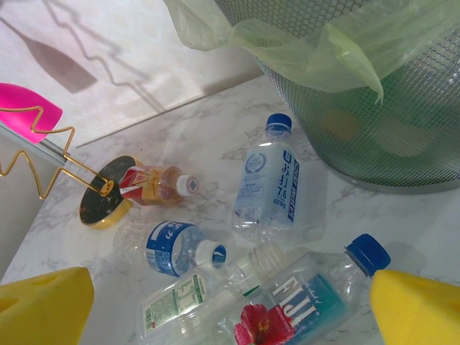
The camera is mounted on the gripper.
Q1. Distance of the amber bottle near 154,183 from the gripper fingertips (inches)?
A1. roughly 13.1 in

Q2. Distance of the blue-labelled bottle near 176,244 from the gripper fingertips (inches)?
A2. roughly 9.1 in

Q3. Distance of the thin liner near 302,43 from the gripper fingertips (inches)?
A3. roughly 4.6 in

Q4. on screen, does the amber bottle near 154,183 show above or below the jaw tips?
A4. above

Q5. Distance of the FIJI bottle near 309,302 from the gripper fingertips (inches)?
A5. roughly 5.9 in

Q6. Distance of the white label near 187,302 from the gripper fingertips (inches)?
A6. roughly 7.7 in

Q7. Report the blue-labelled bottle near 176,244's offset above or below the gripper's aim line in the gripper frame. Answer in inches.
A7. 5.0 in down

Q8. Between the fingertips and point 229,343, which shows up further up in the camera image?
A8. the fingertips

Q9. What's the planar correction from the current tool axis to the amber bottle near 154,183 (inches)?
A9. 4.4 in left, then 4.3 in down

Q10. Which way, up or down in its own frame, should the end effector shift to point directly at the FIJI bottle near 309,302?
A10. down

